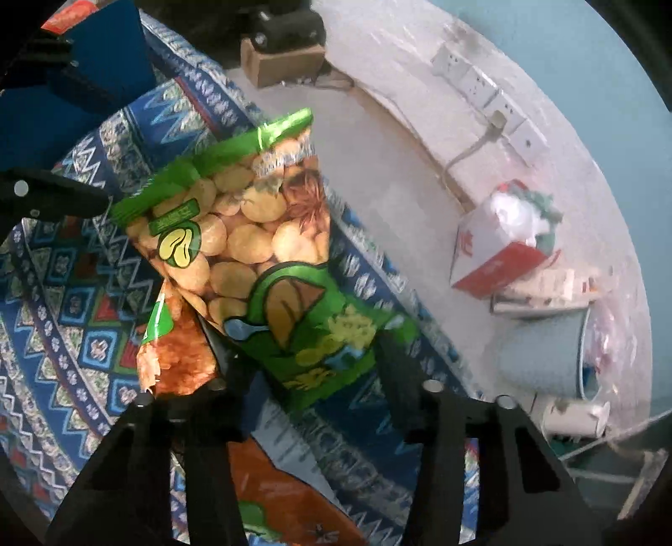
Input: Depth of the surface at <444, 259> from the viewer (inches)? Roughly is fine. Just the number.
Output: 24
Input: What's the depth to the surface at <211, 341> (inches)? Roughly is fine. Just the number.
Output: 3
Input: Locate an orange snack bag and estimate the distance from the camera (inches).
Output: <180, 348>, 3 inches
